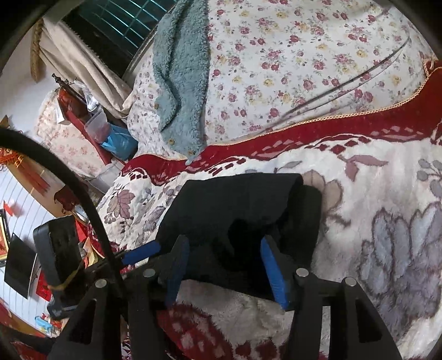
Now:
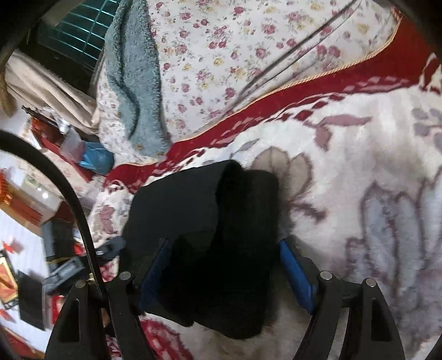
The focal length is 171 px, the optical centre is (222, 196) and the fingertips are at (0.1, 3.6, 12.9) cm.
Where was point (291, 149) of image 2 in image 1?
[327, 175]
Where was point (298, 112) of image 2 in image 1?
[333, 145]
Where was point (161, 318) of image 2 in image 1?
[190, 302]
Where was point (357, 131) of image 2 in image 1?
[376, 170]
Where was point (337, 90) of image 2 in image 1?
[365, 132]
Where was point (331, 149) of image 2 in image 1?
[357, 181]
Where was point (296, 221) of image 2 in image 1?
[330, 226]
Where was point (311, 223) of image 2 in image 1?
[340, 228]
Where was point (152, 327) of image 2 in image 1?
[175, 311]
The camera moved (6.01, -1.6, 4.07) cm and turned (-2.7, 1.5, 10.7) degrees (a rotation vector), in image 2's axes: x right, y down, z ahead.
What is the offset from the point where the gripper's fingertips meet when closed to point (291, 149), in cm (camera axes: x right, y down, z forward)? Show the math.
Same point in image 1: (327, 175)
Lens distortion: too large to triangulate
Estimated depth ≈ 16.7 cm
Right of the camera ≈ 7.3 cm
Down from the camera ≈ -5.0 cm
Offset = (right, down, depth) − fingertips = (7.3, -5.0, 16.7) − (0.1, 3.6, 12.9) = (7.2, -8.6, 3.8) cm
If I closed now, would that point be between the fingertips? no
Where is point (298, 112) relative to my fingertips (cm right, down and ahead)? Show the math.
Same point in image 1: (333, 145)
Lens distortion: too large to triangulate
Estimated depth ≈ 19.6 cm
Right of the camera ≈ 10.4 cm
Down from the camera ≈ -11.5 cm
Offset = (right, down, depth) − fingertips = (10.4, -11.5, 19.6) − (0.1, 3.6, 12.9) = (10.3, -15.1, 6.7) cm
If I closed now, would that point be between the fingertips? no
